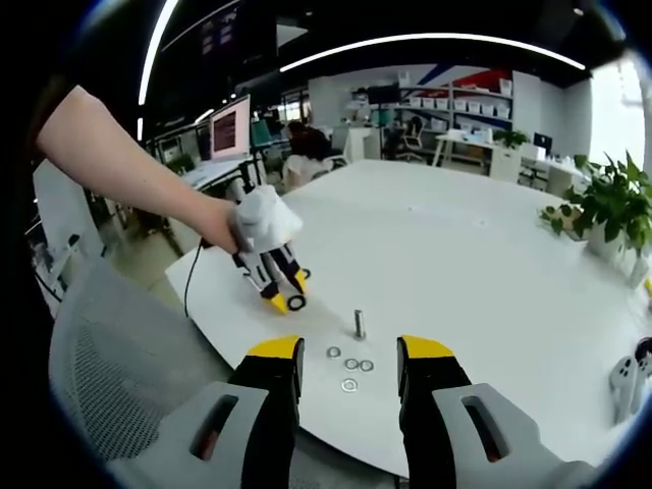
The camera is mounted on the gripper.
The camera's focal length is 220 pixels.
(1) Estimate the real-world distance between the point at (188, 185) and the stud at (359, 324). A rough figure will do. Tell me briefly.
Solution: Looks like 309 mm.
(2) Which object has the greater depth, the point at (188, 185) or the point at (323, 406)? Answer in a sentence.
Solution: It would be the point at (188, 185).
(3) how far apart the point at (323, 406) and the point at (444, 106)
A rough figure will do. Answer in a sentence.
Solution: I get 5575 mm.
